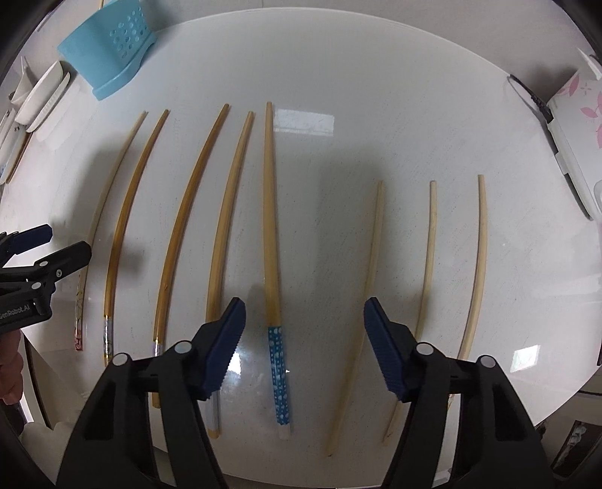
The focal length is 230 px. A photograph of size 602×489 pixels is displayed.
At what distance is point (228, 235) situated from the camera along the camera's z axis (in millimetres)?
148

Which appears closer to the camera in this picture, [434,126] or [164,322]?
[164,322]

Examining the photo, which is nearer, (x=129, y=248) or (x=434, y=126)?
(x=129, y=248)

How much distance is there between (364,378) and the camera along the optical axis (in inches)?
5.22

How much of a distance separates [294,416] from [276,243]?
0.119 m

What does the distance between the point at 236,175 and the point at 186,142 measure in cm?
6.3

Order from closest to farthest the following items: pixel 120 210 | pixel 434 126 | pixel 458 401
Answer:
pixel 458 401
pixel 120 210
pixel 434 126

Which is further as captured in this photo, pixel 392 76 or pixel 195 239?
pixel 392 76

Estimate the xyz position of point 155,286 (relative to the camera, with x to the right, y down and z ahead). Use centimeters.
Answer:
(-11.1, 2.8, 13.9)

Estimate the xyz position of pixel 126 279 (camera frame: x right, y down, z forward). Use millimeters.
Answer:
(-143, 26, 139)

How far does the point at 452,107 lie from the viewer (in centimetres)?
18.3

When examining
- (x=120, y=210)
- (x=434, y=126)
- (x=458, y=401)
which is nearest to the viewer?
(x=458, y=401)

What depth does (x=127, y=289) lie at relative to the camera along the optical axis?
0.137 metres

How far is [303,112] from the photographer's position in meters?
0.170

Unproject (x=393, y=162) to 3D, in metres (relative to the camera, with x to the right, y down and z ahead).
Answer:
(0.066, -0.065, 0.163)

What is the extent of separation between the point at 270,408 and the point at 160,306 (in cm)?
10.2

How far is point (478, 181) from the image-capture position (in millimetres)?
165

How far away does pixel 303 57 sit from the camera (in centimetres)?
18.7

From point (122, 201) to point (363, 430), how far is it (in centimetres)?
26.5

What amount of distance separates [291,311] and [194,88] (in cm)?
23.1

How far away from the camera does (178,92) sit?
175mm

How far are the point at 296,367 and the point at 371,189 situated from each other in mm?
130

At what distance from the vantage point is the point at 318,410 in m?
0.127
